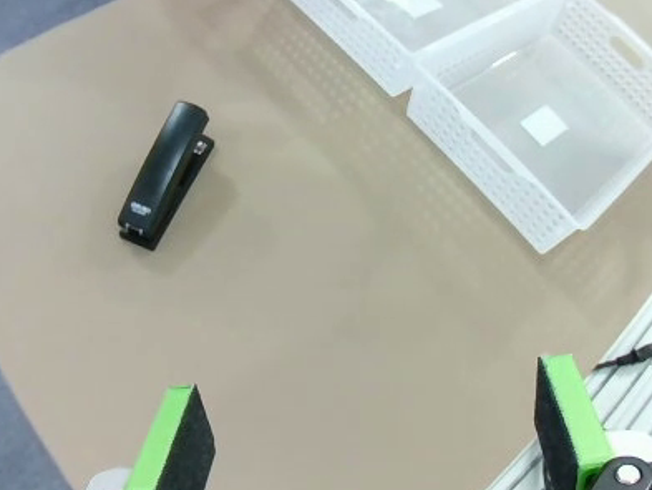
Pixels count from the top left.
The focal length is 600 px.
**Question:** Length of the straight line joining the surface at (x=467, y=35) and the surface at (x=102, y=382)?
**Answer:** ~45.3 centimeters

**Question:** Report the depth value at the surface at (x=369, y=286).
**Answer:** It's roughly 49.6 centimeters from the lens.

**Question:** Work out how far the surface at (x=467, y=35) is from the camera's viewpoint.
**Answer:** I'd estimate 55.4 centimeters.

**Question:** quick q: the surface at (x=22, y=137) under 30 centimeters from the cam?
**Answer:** no

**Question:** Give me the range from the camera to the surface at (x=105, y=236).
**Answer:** About 47.4 centimeters from the camera.

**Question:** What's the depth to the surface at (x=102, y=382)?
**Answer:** 42.2 centimeters from the camera.

